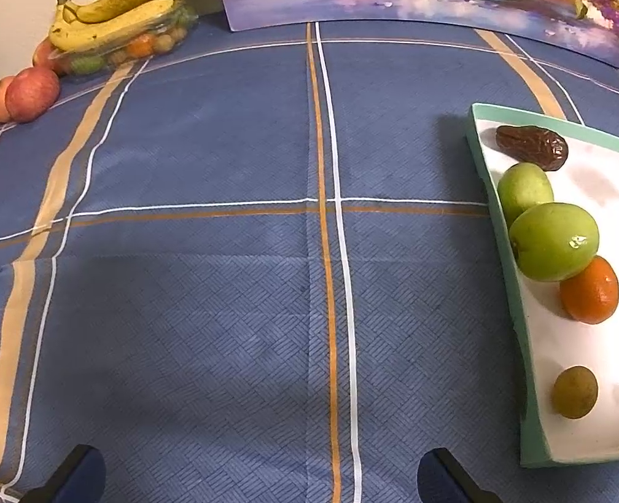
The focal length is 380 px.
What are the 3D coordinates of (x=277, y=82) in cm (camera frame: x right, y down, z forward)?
(-2.3, -15.3, 31.3)

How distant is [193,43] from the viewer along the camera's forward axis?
1.309 feet

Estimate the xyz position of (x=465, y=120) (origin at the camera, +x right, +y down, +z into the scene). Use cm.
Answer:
(12.4, -10.8, 27.0)

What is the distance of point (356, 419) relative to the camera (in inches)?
6.40

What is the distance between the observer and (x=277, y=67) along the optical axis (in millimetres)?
329

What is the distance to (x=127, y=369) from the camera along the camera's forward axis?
0.182 m

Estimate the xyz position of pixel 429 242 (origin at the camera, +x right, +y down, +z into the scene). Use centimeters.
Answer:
(7.0, -0.8, 21.4)

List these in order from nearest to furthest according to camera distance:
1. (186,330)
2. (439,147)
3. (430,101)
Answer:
(186,330) → (439,147) → (430,101)

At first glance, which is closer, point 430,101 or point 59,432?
point 59,432

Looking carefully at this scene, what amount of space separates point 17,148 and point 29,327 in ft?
0.892

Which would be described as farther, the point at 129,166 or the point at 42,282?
the point at 129,166

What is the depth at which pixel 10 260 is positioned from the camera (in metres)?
0.240

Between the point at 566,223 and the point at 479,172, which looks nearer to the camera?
the point at 566,223

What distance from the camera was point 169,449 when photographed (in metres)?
0.157

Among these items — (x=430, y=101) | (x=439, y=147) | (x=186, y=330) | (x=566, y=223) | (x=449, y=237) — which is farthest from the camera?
(x=430, y=101)

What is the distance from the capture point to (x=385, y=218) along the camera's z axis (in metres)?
0.224

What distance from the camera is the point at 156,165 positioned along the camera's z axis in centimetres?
27.1

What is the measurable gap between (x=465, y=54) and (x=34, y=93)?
19.20 inches

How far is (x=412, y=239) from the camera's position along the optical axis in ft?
0.707

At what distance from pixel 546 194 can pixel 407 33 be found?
0.272m

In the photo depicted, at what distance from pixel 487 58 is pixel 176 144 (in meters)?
0.317

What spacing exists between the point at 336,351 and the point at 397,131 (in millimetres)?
171

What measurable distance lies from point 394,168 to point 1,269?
0.313m
